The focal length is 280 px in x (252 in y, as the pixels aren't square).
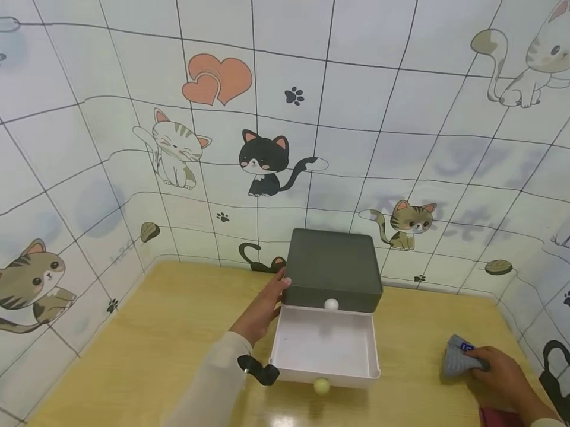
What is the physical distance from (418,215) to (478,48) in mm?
391

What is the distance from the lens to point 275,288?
530 millimetres

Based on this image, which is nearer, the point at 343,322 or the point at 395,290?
the point at 343,322

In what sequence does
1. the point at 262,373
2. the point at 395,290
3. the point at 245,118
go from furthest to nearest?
the point at 395,290 → the point at 245,118 → the point at 262,373

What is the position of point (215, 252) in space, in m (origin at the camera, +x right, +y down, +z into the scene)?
(-0.195, 0.122, 0.821)

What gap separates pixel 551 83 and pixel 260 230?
67.6 cm

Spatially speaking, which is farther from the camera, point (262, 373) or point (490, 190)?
point (490, 190)

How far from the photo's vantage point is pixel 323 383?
1.590 ft

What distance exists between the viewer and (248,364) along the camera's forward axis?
44.3 centimetres

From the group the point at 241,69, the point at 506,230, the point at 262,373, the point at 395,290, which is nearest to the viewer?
the point at 262,373

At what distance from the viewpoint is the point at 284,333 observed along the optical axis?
23.21 inches

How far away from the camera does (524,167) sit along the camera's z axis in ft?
1.820

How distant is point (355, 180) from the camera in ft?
2.012

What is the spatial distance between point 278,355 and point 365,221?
1.279ft

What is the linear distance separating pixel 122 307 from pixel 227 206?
14.19 inches

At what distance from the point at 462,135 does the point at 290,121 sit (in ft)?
1.123

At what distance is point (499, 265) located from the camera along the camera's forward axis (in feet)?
2.297

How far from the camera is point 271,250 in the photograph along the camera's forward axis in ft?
2.537

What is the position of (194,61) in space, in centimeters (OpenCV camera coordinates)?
(-15.0, -28.5, 49.4)

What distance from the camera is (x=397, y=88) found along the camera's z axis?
1.516 feet

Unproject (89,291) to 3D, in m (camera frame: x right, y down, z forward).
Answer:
(-0.393, 0.176, 0.616)

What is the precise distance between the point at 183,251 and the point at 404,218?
61.3cm

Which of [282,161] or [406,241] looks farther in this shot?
[406,241]
